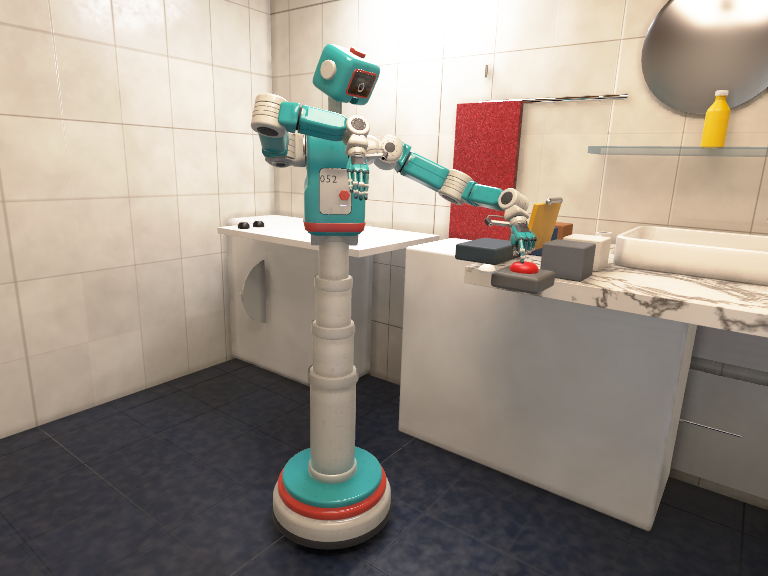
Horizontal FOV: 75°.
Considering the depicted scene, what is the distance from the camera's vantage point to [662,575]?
152.0 cm

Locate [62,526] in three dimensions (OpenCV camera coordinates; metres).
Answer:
(-1.050, 0.779, 1.643)

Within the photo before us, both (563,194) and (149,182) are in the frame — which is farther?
(149,182)

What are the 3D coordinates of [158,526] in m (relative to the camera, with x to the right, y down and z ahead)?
(-0.742, 0.785, 1.656)

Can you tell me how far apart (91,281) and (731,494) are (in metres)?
2.805

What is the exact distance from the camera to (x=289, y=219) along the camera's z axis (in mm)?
2906

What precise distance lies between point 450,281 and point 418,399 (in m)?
0.559

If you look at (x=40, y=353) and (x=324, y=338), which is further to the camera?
(x=40, y=353)

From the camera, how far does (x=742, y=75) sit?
1638 millimetres

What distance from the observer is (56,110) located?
2.091 meters

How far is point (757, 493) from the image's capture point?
1825 millimetres

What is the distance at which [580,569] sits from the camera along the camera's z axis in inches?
60.37

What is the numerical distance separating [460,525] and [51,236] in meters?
2.021

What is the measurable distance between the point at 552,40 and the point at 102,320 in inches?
91.84

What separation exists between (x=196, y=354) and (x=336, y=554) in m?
1.633

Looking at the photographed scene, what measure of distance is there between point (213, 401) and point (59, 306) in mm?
812

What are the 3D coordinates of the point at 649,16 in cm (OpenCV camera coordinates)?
(93.9, -96.1, 178.1)

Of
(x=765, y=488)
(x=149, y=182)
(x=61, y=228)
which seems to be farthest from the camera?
(x=149, y=182)

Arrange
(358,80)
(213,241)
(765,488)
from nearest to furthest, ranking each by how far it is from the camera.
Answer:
(358,80) < (765,488) < (213,241)

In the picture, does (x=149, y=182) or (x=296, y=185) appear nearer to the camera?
(x=149, y=182)

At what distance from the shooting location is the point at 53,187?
213.0 cm

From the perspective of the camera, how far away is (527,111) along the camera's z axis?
82.39 inches

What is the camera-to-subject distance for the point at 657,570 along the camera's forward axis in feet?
5.049
